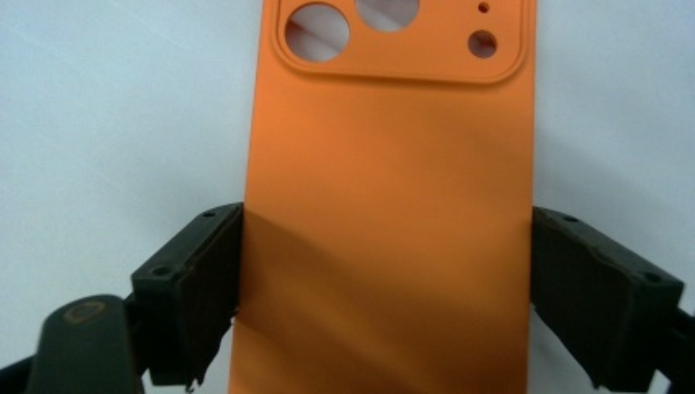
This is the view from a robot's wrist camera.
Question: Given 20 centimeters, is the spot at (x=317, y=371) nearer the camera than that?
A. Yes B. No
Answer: A

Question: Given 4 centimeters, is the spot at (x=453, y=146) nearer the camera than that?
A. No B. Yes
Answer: A

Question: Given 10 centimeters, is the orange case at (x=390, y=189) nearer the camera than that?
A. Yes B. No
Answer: A

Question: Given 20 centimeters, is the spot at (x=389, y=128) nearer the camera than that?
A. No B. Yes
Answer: B

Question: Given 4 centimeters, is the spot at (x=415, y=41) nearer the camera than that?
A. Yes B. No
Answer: B

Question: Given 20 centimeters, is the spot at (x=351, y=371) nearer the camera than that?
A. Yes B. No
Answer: A

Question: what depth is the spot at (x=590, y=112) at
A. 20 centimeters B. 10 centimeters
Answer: B

